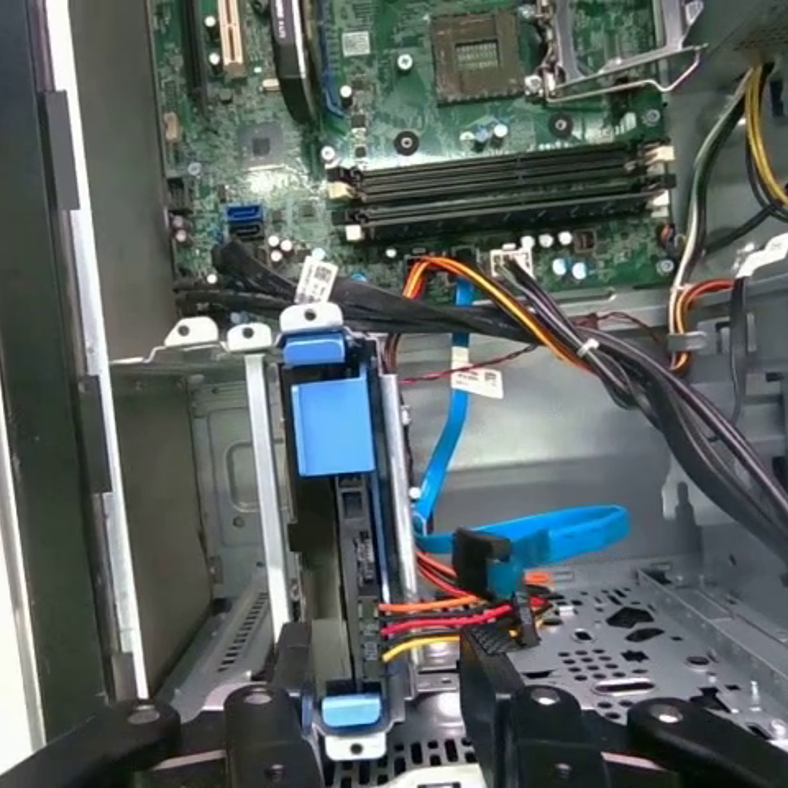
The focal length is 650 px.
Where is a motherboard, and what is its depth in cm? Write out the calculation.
Pixel: (368, 135)
Opposite edges: (163, 146), (667, 146)
Apparent span = 667 - 163 = 504 px
Actual span ≈ 24.1 cm
Depth = focal length * actual span / apparent span = 650 * 24.1 / 504 = 31.1 cm
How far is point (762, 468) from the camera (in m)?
0.22
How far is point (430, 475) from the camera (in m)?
0.27
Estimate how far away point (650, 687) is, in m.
0.23
